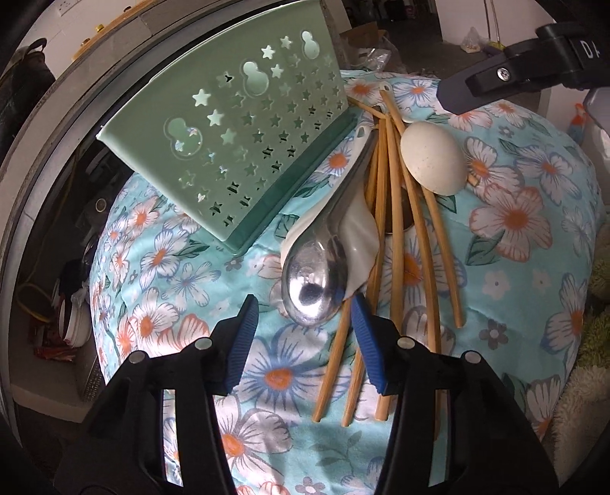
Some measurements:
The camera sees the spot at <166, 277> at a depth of 0.182 m.
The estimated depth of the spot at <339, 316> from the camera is 0.128 m.
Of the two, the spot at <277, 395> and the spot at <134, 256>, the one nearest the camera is the spot at <277, 395>.
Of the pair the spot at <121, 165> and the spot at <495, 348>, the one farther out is the spot at <121, 165>.
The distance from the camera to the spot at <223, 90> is 0.111 m.
